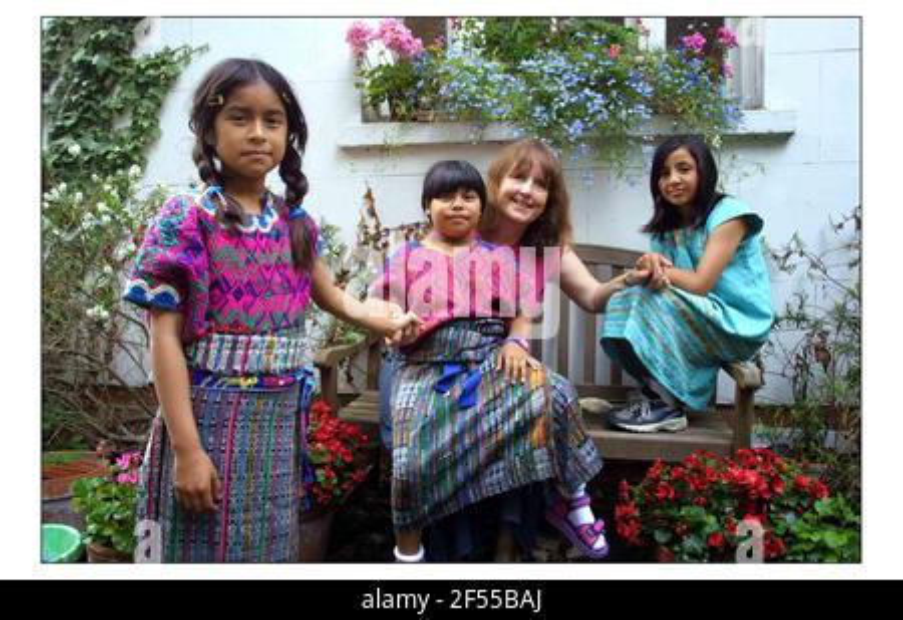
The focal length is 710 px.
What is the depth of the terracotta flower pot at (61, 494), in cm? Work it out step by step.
Edge pixels: (78, 451), (79, 529)
True span: about 17.0 cm
Span in pixels = sqrt((79 - 78)^2 + (529 - 451)^2) = 78 px
Depth = focal length * true span / span in pixels = 710 * 17.0 / 78 = 154.7 cm
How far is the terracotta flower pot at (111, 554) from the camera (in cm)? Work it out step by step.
Edge pixels: (85, 556), (130, 556)
True span: about 9.4 cm
Span in pixels = 130 - 85 = 45 px
Depth = focal length * true span / span in pixels = 710 * 9.4 / 45 = 148.3 cm
